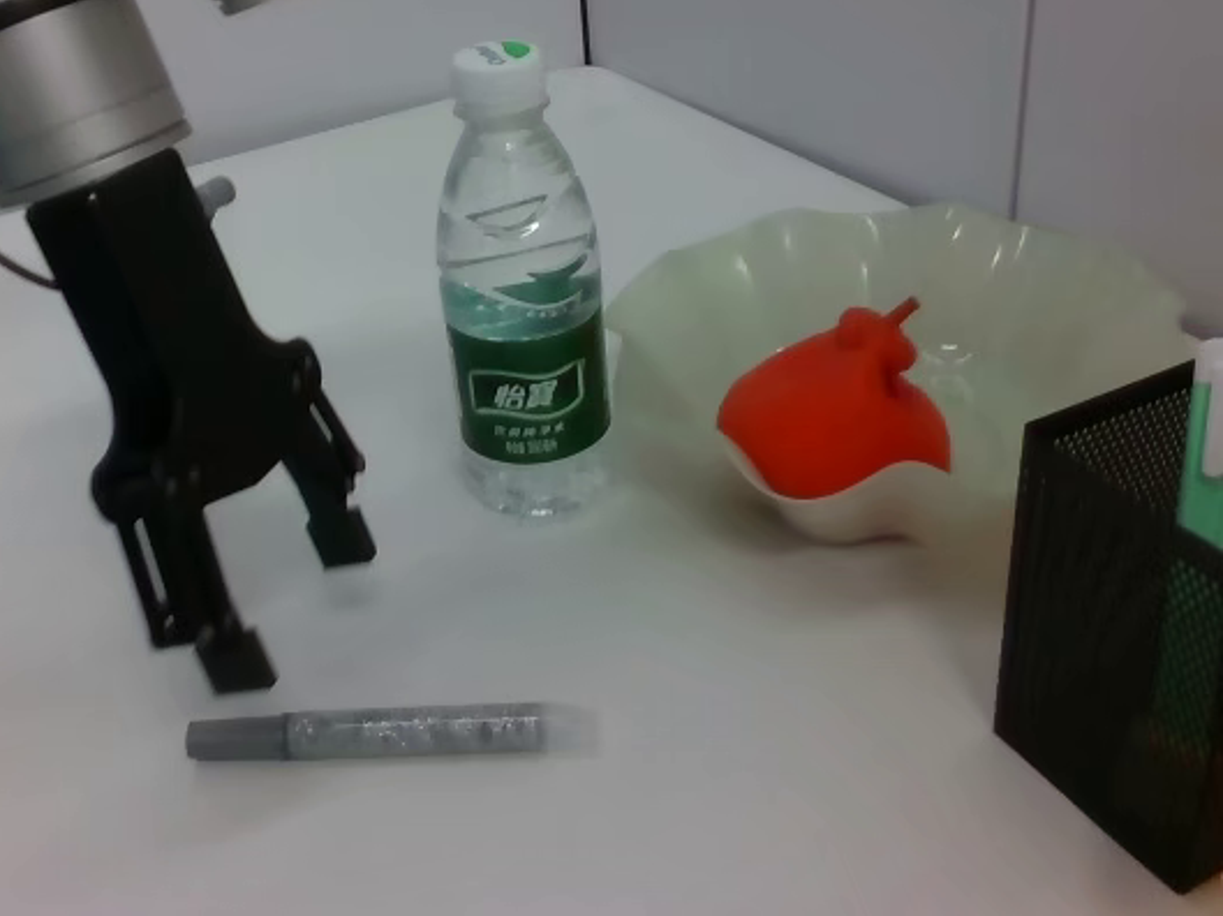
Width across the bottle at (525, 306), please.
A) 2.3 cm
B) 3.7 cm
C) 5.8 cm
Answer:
C
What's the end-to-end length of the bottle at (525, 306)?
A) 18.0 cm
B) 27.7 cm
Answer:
A
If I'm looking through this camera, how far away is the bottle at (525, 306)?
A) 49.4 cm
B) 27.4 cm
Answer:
A
